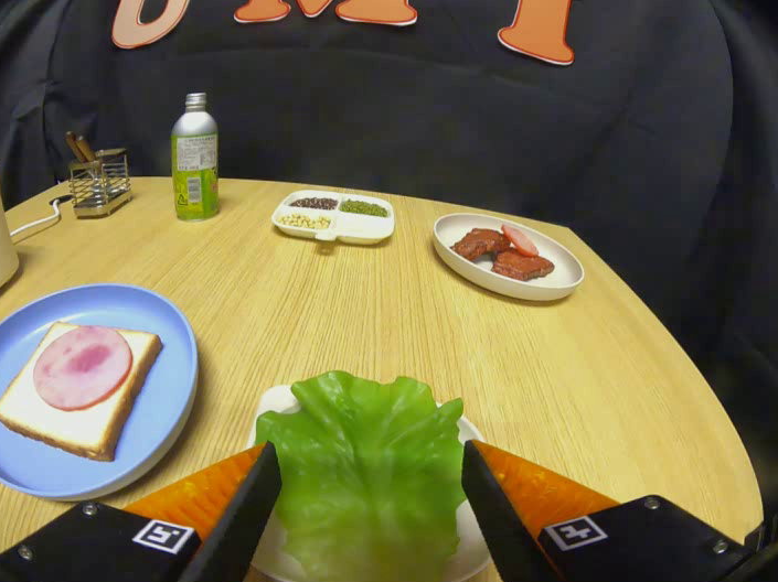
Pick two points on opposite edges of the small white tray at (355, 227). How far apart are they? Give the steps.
Actual size ≈ 16.1 cm
Opposite edges: (275, 210), (394, 223)
Size in the image = √((394 - 275)² + (223 - 210)²) = 120 px
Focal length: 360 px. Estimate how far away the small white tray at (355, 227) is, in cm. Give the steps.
Depth = focal length × actual size / size in the image = 360 × 16.1 / 120 = 48.3 cm
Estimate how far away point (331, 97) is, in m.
0.585
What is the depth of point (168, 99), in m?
0.601
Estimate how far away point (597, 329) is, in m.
0.346
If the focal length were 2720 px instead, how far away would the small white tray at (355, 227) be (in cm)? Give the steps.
Depth = focal length × actual size / size in the image = 2720 × 16.1 / 120 = 364.9 cm
